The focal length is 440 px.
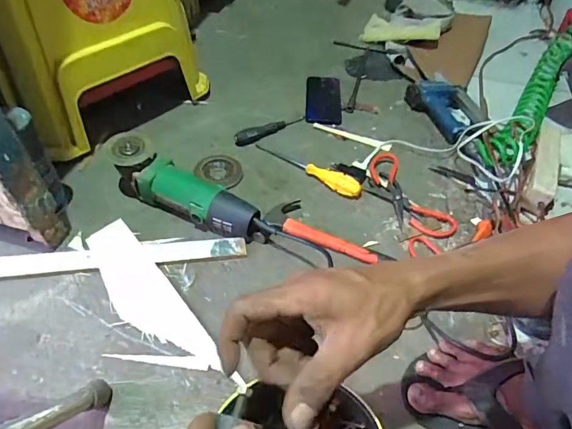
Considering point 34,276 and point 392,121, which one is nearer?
point 34,276

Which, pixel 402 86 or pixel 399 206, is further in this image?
pixel 402 86

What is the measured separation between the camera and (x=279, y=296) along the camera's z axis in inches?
11.71

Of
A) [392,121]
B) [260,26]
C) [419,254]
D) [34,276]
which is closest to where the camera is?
[34,276]

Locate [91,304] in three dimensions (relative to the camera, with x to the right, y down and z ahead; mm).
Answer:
(-265, 123, 619)

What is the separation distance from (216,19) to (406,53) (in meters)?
0.497

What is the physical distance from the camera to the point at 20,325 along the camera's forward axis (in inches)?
23.52

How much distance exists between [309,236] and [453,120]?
0.466 meters

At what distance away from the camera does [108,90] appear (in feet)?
2.556

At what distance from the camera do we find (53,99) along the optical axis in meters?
0.719

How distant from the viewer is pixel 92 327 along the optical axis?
60.0 cm

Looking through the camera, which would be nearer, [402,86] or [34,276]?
[34,276]

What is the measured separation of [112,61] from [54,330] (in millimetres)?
434

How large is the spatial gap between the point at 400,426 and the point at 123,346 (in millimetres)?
364

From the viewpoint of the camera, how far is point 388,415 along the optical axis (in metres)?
0.554

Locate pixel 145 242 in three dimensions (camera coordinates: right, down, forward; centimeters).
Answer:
(-21.3, 4.3, 68.4)

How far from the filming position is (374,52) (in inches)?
44.15

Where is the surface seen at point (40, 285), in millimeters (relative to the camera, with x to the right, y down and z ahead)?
(-339, 99, 633)

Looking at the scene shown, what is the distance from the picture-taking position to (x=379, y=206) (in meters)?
0.766

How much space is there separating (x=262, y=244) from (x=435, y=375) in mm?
310

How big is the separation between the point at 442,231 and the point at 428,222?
0.091 ft

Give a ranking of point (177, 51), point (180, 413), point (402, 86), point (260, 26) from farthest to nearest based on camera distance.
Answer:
point (260, 26)
point (402, 86)
point (177, 51)
point (180, 413)

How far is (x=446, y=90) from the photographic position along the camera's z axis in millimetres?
962
